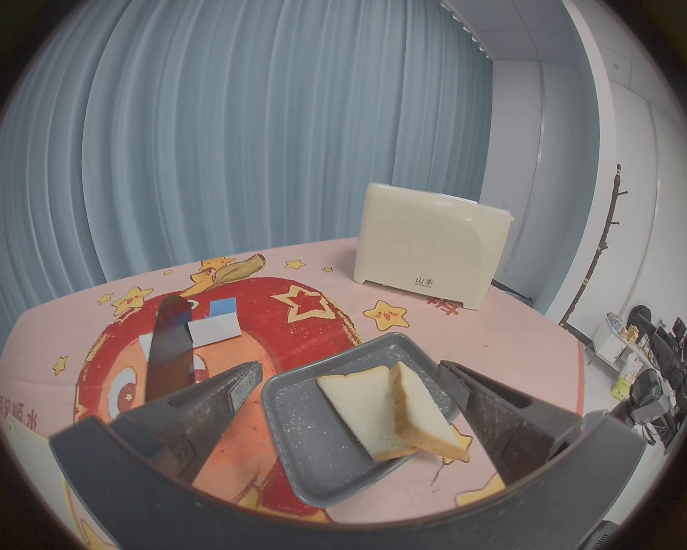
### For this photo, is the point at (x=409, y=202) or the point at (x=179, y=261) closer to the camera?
The point at (x=409, y=202), I think.

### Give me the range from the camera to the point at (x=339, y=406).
It's about 12.5 cm away.

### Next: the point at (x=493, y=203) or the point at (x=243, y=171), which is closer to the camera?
The point at (x=243, y=171), by the look of it.

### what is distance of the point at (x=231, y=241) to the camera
Approximately 78.7 cm.

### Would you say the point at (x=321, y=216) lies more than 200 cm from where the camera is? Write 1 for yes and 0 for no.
0

